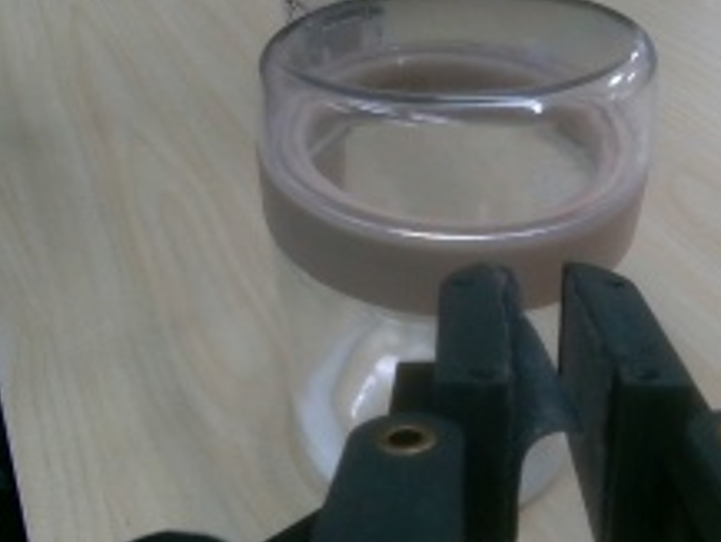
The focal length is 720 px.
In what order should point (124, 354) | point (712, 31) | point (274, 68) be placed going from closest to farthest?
point (274, 68) < point (124, 354) < point (712, 31)

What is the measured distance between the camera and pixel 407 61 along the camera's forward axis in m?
0.16

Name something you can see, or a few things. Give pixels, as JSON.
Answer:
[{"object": "clear round glass", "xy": [460, 154]}]

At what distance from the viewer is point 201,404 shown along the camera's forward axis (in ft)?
0.70

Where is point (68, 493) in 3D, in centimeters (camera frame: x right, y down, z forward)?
(-7.3, 5.7, 19.4)

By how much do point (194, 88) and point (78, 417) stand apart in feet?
0.61

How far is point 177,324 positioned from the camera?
0.24 m

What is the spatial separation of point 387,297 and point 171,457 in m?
0.10

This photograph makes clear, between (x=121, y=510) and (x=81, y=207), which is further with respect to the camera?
(x=81, y=207)

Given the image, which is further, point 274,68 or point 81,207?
point 81,207

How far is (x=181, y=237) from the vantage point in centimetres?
26.9

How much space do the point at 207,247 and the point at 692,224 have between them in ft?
0.60

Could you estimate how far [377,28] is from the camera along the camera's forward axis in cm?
16.3

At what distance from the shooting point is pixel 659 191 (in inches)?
11.22

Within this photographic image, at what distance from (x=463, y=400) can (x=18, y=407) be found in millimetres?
178

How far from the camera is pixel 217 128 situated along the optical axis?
1.057 feet

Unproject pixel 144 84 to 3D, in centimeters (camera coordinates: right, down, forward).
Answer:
(-9.8, -8.6, 34.9)

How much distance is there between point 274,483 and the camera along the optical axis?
7.60 inches
